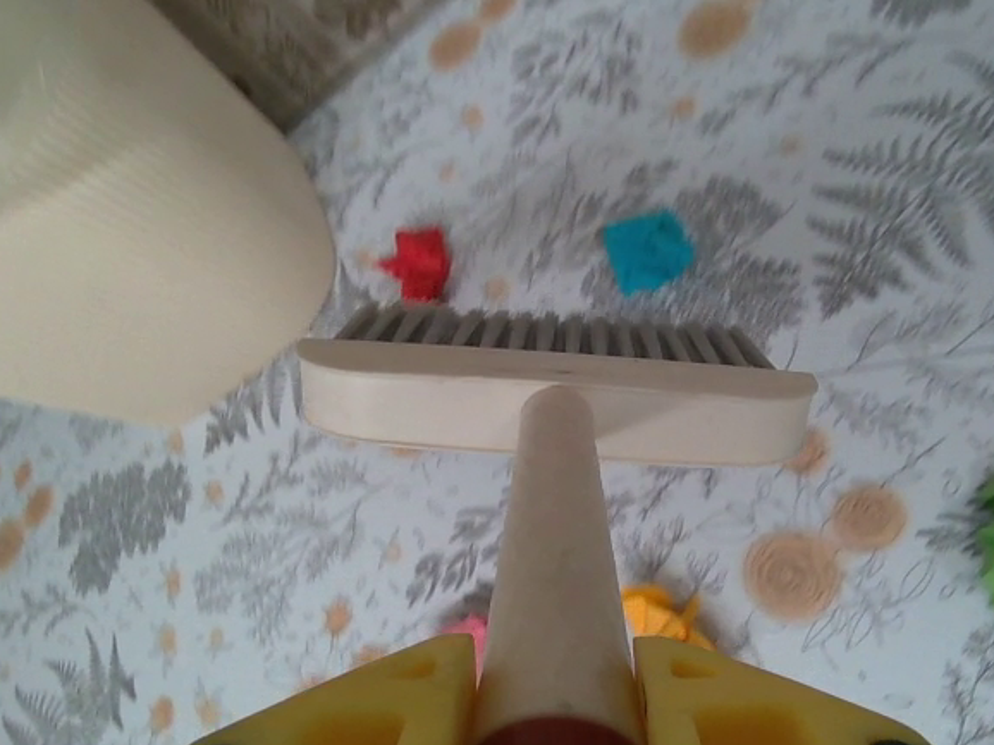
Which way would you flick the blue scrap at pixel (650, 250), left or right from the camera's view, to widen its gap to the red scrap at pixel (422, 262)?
right
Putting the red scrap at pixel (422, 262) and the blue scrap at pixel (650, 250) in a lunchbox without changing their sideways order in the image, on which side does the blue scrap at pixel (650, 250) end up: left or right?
right
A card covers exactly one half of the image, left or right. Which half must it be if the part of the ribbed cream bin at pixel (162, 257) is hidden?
left
